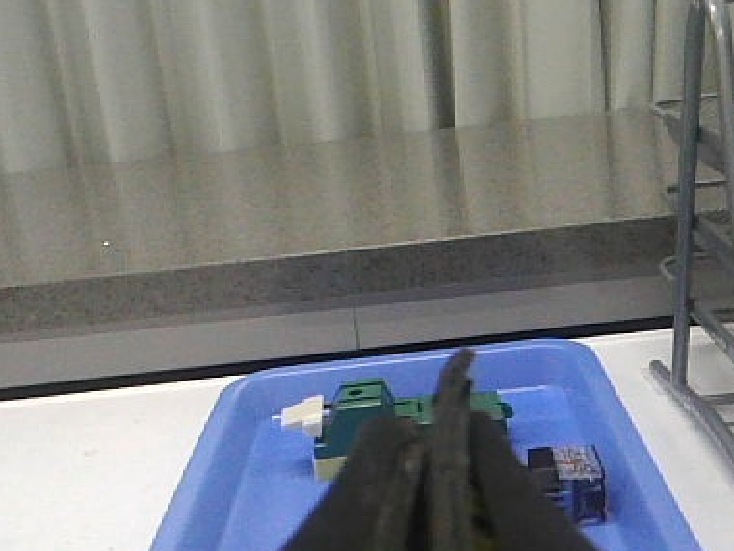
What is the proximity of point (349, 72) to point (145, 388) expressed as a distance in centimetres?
68.7

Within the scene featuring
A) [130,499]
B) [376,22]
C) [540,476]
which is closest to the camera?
[540,476]

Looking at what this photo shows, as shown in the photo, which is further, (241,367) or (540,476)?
(241,367)

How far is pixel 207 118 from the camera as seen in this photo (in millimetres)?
1342

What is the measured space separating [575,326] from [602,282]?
1.71 inches

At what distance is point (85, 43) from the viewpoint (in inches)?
52.36

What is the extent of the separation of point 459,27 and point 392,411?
832 mm

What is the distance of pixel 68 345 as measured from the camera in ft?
2.577

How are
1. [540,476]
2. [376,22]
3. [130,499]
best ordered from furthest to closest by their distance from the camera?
1. [376,22]
2. [130,499]
3. [540,476]

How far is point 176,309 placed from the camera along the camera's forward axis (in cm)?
76.9

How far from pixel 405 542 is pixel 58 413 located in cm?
70.9

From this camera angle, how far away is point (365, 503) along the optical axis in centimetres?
9.4

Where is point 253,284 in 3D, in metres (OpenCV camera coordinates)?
(-0.090, 0.007, 0.758)

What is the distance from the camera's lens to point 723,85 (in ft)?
1.481

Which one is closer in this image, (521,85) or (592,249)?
(592,249)

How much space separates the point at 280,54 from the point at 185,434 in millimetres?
774

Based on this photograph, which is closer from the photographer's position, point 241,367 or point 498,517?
point 498,517

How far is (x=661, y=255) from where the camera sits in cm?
73.5

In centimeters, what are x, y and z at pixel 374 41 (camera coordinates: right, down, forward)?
(1.1, -32.8, 132.1)

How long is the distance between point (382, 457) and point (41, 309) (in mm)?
718

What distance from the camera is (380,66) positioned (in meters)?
1.330

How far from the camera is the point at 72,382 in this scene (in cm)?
79.9

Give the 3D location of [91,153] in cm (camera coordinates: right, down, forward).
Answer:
(-39.3, -17.6, 138.3)
